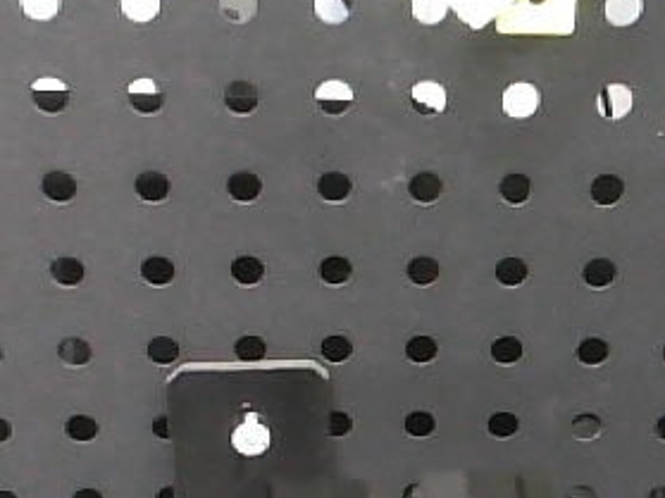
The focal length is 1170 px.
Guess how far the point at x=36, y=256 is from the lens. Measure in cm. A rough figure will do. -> 21
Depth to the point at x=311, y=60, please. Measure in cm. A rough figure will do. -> 20
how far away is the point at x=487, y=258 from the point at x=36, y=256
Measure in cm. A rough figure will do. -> 8
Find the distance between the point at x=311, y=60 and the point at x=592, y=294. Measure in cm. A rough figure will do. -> 7
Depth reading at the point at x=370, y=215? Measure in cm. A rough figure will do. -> 21
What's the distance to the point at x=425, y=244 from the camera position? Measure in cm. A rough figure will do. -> 21
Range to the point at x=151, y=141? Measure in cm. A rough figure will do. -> 21
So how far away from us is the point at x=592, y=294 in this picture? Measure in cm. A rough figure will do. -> 21
